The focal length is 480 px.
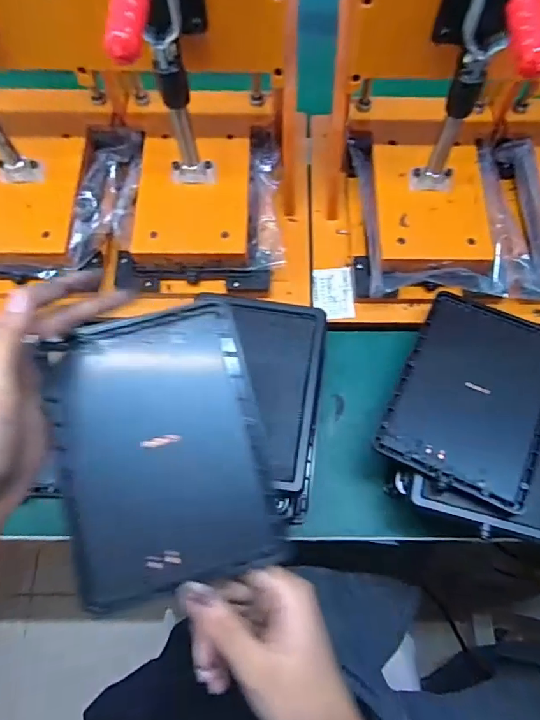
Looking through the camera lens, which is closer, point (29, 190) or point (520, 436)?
point (520, 436)

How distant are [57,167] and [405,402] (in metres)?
0.388

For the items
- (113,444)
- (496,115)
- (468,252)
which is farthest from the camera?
(496,115)

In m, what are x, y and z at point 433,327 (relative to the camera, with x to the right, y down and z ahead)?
(0.140, -0.027, 0.402)

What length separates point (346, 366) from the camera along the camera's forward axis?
445mm

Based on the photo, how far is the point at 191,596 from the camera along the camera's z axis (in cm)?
26.0

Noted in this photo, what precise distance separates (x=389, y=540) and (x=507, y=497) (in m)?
0.108

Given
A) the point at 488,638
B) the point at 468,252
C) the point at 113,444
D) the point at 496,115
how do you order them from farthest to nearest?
the point at 488,638 > the point at 496,115 > the point at 468,252 > the point at 113,444

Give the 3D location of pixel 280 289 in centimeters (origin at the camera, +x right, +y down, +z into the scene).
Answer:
(1.1, -6.8, 46.6)

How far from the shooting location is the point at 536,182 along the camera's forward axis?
441 millimetres

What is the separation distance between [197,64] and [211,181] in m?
0.096

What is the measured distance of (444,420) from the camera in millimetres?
368

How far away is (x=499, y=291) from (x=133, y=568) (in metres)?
0.374

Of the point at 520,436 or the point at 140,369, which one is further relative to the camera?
the point at 520,436

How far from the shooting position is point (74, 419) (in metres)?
0.295

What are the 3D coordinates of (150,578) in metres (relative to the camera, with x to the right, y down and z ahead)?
(-0.068, 0.126, 0.279)

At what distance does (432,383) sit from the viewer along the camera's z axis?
0.383 meters

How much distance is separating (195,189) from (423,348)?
255 mm

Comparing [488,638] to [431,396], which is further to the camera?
[488,638]

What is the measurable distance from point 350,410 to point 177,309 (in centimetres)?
19.9

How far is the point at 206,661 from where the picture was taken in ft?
0.849

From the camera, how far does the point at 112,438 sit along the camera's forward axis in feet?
0.962

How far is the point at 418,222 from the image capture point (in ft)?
1.431
